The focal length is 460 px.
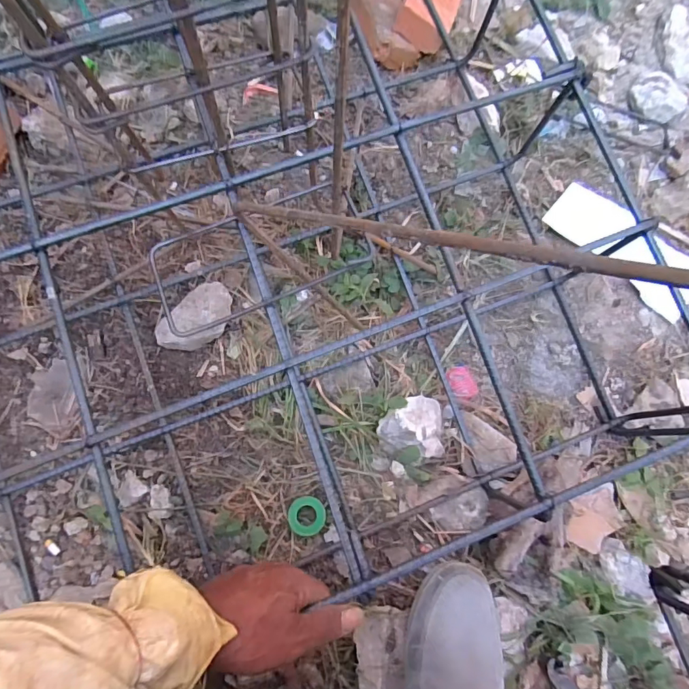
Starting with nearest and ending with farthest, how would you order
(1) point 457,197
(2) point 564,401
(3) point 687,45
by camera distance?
(2) point 564,401 → (1) point 457,197 → (3) point 687,45

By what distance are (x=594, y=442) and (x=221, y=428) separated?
19.52 inches

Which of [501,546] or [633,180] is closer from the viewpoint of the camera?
[501,546]

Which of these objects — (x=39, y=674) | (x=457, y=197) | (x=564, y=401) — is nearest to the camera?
(x=39, y=674)

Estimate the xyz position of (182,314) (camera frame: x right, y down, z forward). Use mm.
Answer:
(-211, -40, 602)

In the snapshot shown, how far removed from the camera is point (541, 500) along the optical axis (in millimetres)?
412

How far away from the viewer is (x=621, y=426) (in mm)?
599

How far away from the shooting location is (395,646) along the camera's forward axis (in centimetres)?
49.7

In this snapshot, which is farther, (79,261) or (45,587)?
(79,261)

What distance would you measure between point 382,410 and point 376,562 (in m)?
0.181

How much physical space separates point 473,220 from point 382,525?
0.433m

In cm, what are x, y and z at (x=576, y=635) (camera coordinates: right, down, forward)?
(26.4, 33.1, 52.5)

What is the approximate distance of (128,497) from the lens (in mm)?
558

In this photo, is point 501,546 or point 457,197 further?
point 457,197

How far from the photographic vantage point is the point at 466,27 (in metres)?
0.793

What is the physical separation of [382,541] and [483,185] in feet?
1.728

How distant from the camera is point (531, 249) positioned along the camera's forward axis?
229 mm

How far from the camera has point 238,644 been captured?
317mm

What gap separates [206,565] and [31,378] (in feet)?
1.081

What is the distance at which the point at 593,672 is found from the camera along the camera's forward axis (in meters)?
0.512

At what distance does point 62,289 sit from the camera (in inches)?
25.29

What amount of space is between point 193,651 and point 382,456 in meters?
0.335

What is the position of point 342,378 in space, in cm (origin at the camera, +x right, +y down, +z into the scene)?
(-0.2, 4.3, 59.4)
